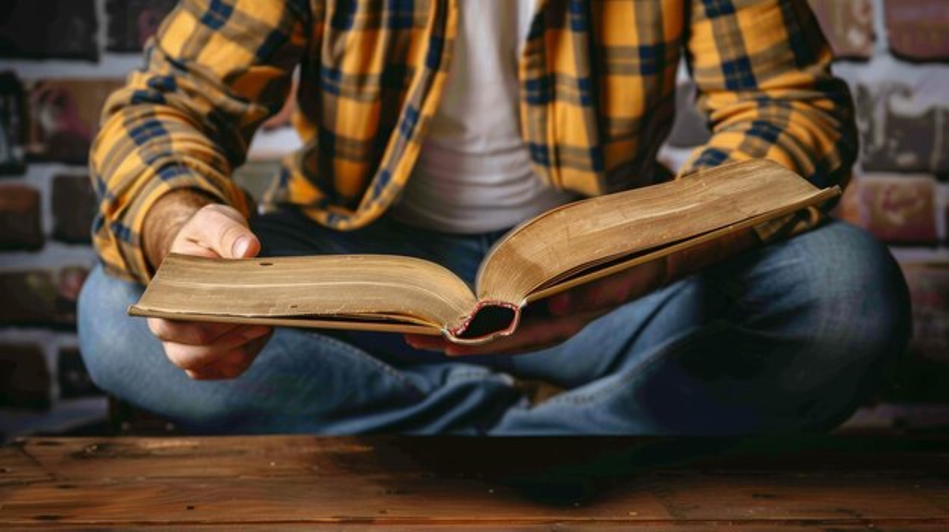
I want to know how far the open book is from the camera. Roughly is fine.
0.80 m
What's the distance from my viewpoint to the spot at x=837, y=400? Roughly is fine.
1.10 m
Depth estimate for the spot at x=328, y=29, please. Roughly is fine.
1.14 m
